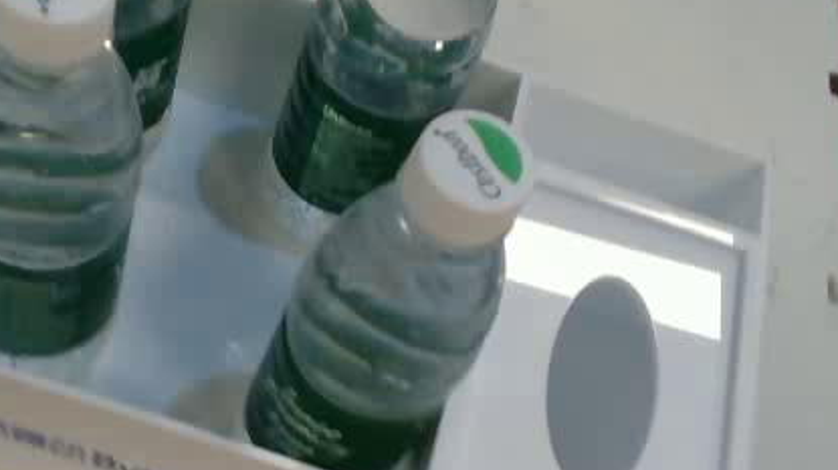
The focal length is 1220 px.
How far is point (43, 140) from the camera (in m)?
0.330
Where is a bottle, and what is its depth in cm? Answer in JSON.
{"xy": [390, 313], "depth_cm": 33.2}
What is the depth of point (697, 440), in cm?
41.9
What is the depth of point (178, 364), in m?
0.472
